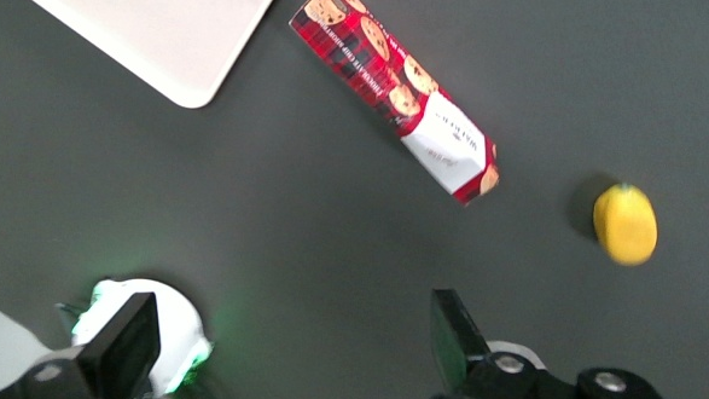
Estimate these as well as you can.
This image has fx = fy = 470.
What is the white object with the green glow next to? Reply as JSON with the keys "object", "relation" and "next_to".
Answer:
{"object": "white object with a green glow", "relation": "next to", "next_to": "black gripper finger"}
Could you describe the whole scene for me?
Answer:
A camera looks down on a plain grey surface holding a cookie package and a lemon-like item, with part of a pale, round-cornered object at the top left. Black gripper parts reach in from the bottom edge, and a rounded white object with a green glow sits at the lower left.
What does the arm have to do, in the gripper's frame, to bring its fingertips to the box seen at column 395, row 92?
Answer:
The box seen at column 395, row 92 is 76 mm right, 53 mm up and 266 mm forward.
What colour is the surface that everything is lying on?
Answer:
Dark grey
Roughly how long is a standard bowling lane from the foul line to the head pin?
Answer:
About 18 metres (60 feet)
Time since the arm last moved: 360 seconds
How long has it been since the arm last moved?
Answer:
It has been 360 seconds since the arm last moved.
